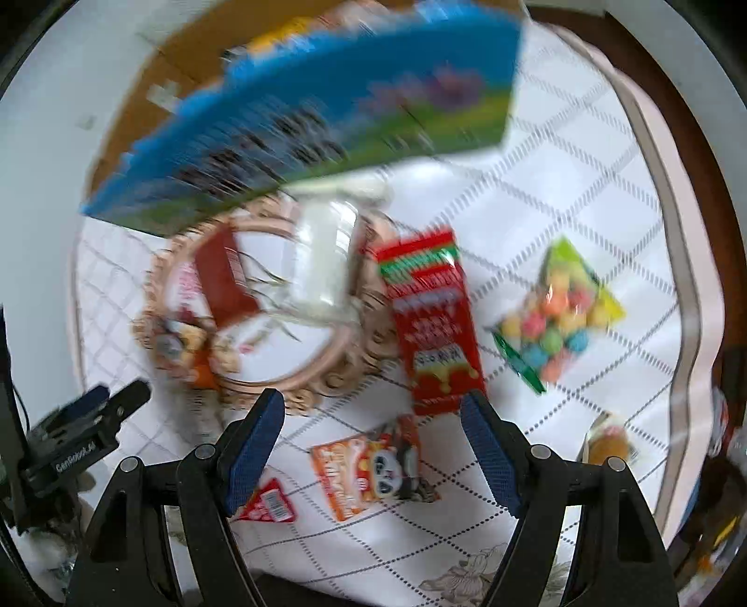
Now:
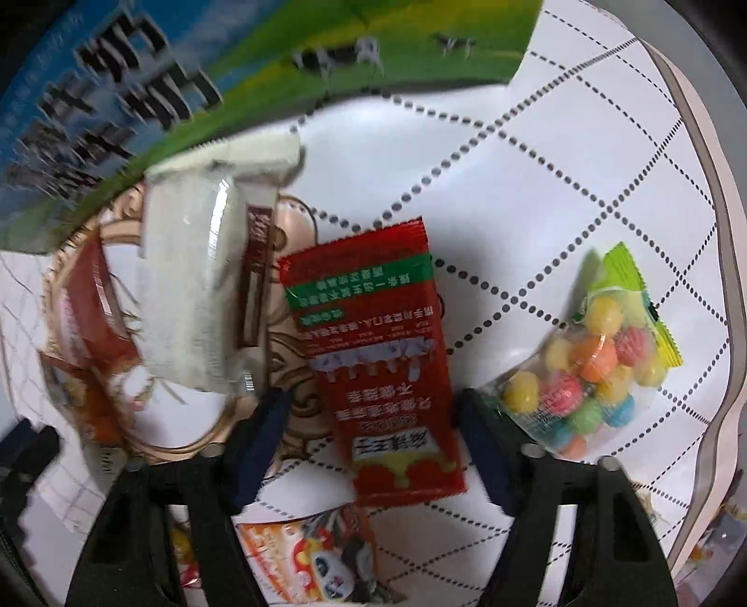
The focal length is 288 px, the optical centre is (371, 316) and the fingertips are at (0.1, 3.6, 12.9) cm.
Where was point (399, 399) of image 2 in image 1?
[443, 327]
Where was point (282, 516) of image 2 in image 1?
[350, 431]
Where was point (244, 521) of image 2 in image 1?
[316, 444]
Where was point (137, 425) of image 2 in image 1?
[239, 366]
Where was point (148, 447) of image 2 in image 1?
[241, 384]
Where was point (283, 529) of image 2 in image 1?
[350, 442]
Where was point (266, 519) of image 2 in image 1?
[336, 438]
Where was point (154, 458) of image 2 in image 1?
[247, 394]
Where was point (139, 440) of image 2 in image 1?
[233, 381]
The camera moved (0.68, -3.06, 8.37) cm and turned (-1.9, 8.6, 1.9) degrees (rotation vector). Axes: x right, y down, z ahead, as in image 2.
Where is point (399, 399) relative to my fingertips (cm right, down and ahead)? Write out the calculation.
Match in image 1: (443, 327)
Lens distortion: small
Without the rotation = (443, 327) rotated by (1.9, -8.6, -1.9) degrees = (399, 316)
Shift in y = 316 - 399 = -83 px
Pixels from centre = 316 - 316 = 0 px
Depth = (focal length * move down - pixels from centre * move ahead) / shift = (288 * (-3.06) - 0 * 8.37) / (-83) = (-881.28 - 0) / (-83) = -881.28 / (-83) = 10.6 cm
Right of the camera = (x - centre x) * depth / focal length = (399 - 371) * 10.6 / 288 = 1.0 cm
Down from the camera = (y - centre y) * depth / focal length = (399 - 316) * 10.6 / 288 = 3.1 cm
From the fingertips = (right, down, depth) - fingertips = (1.0, 3.1, 10.6) - (0.1, 3.6, 12.9) = (0.9, -0.5, -2.3) cm
Between the fingers? maybe
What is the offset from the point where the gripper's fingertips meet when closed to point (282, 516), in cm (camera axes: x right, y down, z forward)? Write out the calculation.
Match in image 1: (350, 431)
Lens distortion: too large to triangulate
Depth ≈ 13.4 cm
Right of the camera ≈ -5.3 cm
Down from the camera ≈ 11.8 cm
From the fingertips = (right, down, depth) - fingertips = (-5.3, 11.8, 13.4) - (0.1, 3.6, 12.9) = (-5.4, 8.2, 0.5) cm
Between the fingers? no
